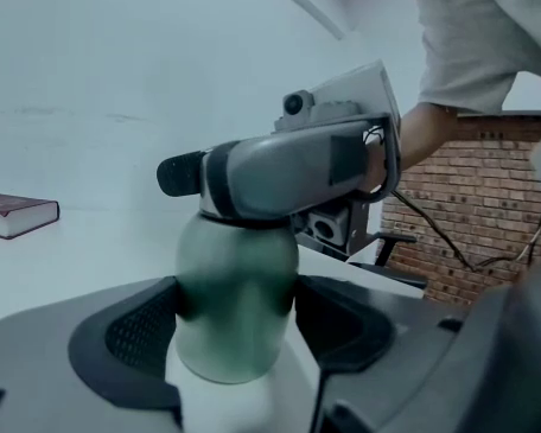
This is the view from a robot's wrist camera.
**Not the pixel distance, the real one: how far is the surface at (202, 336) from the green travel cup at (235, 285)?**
approximately 4.0 centimetres

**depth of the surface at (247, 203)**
approximately 5.1 centimetres

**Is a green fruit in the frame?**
no

